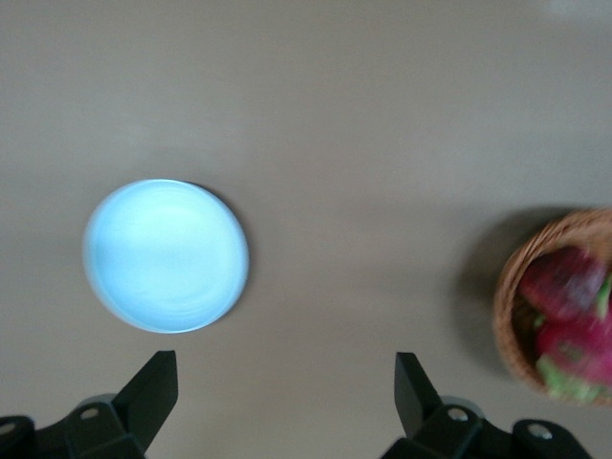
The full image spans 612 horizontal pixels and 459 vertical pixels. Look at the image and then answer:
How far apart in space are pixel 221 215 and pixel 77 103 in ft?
0.739

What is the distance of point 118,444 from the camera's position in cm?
8.6

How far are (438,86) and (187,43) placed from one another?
30.9 centimetres

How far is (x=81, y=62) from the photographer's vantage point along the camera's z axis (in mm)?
447

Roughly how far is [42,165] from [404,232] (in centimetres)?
47.3

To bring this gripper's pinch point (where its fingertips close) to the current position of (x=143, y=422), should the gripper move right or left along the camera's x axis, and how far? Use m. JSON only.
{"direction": "left", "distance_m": 0.044}

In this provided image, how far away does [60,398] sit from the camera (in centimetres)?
52.3

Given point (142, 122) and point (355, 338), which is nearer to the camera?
point (142, 122)

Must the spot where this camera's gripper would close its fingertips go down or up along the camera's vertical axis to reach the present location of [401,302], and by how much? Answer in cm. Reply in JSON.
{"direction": "down", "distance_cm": 3.1}

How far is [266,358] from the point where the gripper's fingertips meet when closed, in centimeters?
37.0

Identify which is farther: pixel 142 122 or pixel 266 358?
pixel 266 358

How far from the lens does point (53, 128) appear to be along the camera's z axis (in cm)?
46.0

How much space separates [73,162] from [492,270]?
56.4 centimetres

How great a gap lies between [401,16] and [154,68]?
304 mm

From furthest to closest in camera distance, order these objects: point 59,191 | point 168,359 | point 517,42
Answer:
point 59,191
point 517,42
point 168,359

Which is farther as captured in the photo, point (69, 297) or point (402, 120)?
point (69, 297)

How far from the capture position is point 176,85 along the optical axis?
0.452 metres

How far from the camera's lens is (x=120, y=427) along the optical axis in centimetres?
10.0

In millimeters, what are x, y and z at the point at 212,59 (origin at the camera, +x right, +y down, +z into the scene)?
(-117, -211, 447)

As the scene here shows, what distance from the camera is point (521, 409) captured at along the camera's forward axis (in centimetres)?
52.9

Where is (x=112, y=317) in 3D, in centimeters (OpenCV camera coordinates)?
(-26.9, 11.5, 50.3)

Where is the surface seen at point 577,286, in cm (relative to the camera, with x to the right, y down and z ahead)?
(28.2, 5.6, 38.7)

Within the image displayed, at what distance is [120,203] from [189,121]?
0.134 m

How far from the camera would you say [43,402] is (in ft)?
1.719

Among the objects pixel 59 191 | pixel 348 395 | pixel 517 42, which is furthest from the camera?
pixel 348 395

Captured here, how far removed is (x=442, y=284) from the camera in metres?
0.496

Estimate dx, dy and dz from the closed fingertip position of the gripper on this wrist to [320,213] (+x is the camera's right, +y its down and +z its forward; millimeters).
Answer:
(26, -88, 316)
